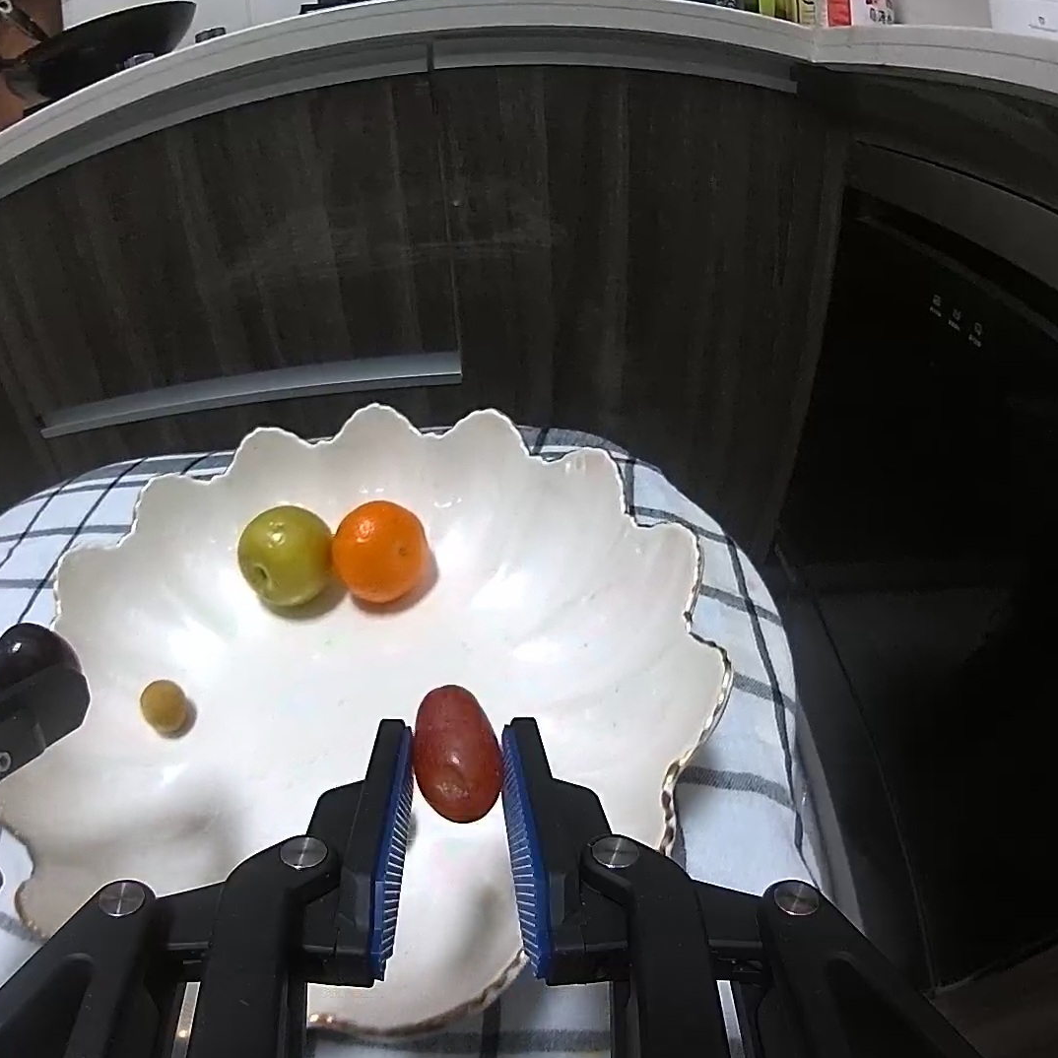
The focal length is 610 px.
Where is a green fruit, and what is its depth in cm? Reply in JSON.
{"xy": [286, 550], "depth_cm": 26.8}
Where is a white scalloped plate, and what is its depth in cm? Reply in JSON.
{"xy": [554, 608], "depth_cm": 26.2}
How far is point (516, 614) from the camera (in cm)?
27.3
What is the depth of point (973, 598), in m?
0.34
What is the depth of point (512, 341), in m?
0.61
